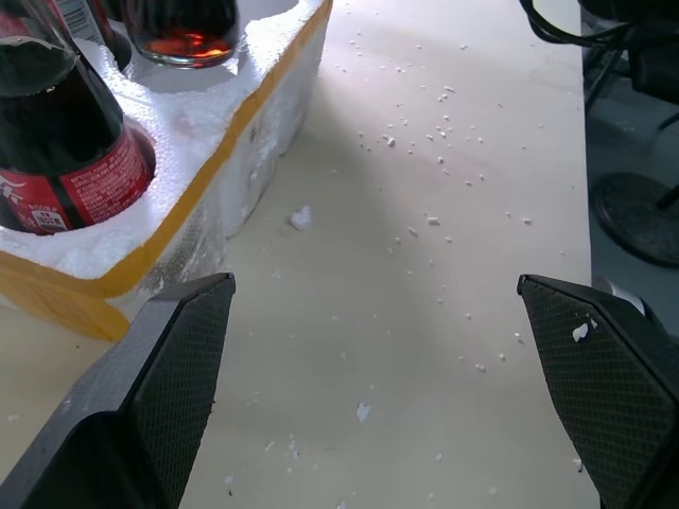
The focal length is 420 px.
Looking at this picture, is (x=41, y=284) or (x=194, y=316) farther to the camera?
(x=41, y=284)

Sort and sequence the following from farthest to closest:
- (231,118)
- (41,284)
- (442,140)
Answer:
(442,140), (231,118), (41,284)

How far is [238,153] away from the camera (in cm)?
21.0

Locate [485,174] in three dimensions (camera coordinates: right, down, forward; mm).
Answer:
(118, -66, 336)

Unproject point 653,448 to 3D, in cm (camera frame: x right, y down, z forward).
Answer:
(4.6, 2.8, 6.0)

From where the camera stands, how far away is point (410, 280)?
269mm

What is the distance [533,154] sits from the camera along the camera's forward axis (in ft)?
1.185

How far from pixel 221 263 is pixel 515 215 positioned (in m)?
0.216

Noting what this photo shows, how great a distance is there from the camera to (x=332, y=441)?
0.210 metres

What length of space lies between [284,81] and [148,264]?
0.449 feet

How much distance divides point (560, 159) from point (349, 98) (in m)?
0.192

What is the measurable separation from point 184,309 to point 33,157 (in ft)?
0.325

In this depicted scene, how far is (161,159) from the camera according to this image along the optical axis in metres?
0.177

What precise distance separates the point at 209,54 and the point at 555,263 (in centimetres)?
25.7

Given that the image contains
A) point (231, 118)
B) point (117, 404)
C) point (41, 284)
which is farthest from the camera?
point (231, 118)

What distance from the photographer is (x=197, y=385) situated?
79mm

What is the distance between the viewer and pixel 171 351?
0.068 meters

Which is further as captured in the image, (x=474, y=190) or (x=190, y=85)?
(x=474, y=190)

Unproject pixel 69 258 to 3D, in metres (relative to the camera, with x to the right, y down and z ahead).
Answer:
(-0.093, 0.001, 0.143)

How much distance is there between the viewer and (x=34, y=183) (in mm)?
138

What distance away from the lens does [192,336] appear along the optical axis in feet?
0.250

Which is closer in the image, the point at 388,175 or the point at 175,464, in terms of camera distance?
the point at 175,464

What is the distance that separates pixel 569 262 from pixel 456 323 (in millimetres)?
108
